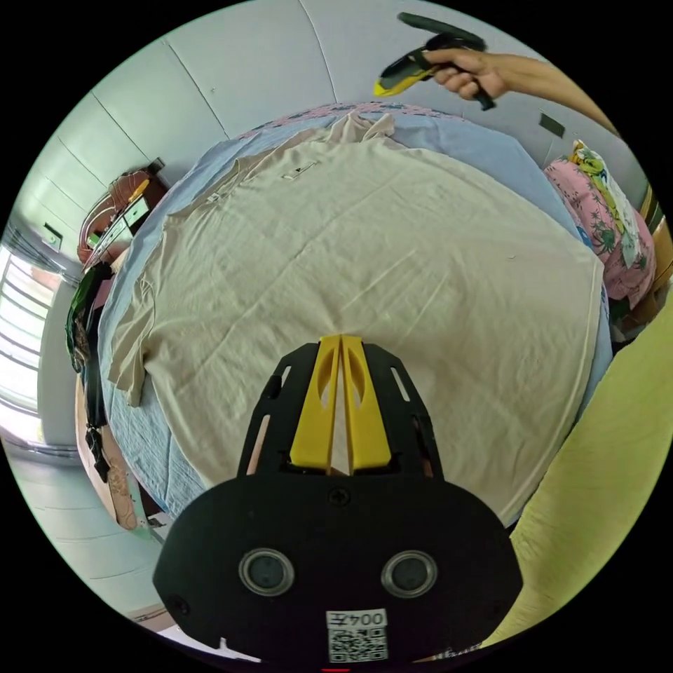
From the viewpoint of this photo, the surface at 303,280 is 10 inches away.
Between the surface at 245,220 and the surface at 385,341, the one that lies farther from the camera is the surface at 245,220.
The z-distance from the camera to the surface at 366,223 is 10 inches.
